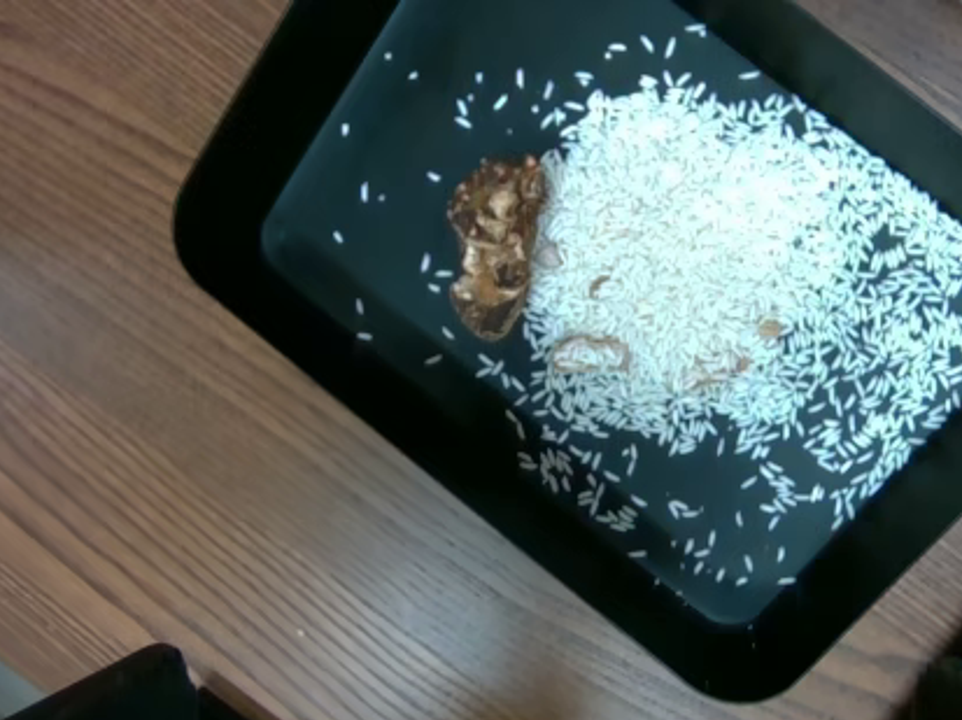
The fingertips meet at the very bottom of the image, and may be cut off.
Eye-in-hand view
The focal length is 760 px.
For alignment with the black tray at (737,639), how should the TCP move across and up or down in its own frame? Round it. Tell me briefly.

Go 0.07 meters right and 0.13 meters down.

